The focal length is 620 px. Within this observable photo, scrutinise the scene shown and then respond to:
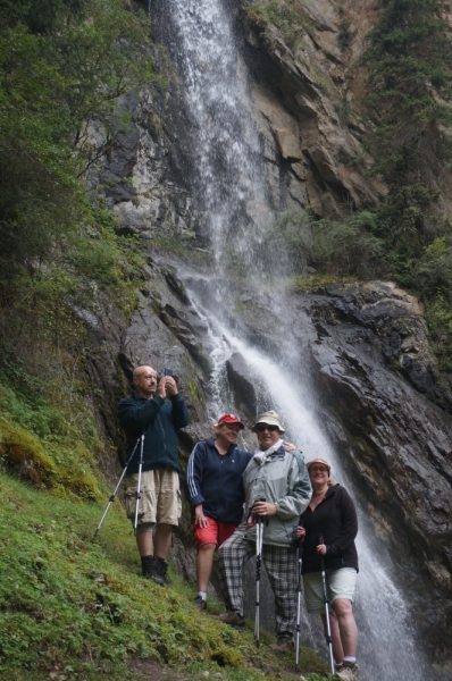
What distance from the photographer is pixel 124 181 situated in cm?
1872

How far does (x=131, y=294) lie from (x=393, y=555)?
746 centimetres

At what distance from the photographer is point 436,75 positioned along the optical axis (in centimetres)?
2239

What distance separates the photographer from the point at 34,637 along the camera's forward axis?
3.34 metres

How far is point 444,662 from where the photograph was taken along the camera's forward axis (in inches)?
444

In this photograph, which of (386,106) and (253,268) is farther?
(386,106)

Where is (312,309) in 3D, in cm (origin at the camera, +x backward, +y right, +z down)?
(-1847, 257, -92)

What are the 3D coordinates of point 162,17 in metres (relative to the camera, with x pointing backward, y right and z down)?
(-23.11, -2.33, -11.96)

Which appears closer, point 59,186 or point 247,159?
point 59,186

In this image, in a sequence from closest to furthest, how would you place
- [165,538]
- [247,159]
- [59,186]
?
[165,538]
[59,186]
[247,159]

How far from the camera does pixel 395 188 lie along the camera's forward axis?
21953 millimetres

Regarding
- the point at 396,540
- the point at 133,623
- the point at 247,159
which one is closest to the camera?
the point at 133,623

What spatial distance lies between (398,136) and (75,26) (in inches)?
542

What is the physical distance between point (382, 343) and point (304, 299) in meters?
2.81

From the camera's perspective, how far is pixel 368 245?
20.5 m

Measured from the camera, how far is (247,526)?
5797 millimetres

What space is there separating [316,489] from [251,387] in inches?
292

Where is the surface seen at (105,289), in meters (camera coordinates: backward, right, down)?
(-11.56, -2.24, -0.94)

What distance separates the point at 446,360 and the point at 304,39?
647 inches

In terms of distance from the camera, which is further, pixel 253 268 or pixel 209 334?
pixel 253 268

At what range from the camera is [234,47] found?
24.4 m

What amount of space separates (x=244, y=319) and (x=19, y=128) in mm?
9865

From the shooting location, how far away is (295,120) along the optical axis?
24.5 metres
